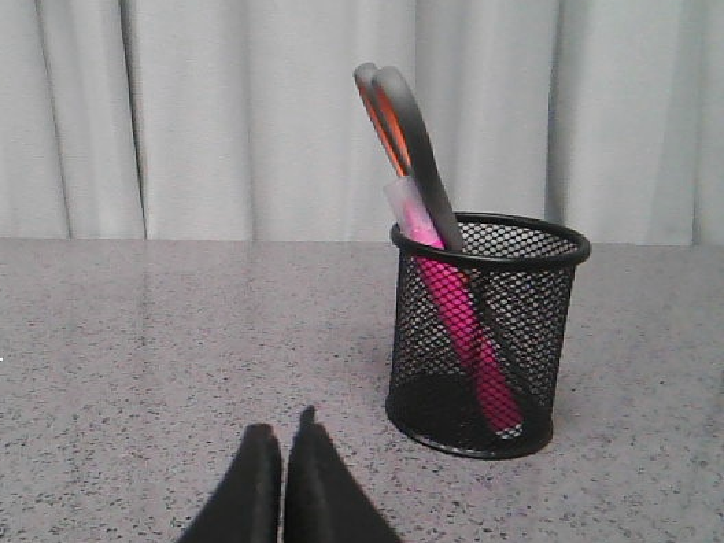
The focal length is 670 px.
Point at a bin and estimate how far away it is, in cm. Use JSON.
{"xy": [529, 364], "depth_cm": 29.9}
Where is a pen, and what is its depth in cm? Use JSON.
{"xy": [458, 314], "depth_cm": 29.2}
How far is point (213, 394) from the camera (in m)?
0.363
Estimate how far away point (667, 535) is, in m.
0.263
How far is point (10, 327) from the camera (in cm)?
44.5
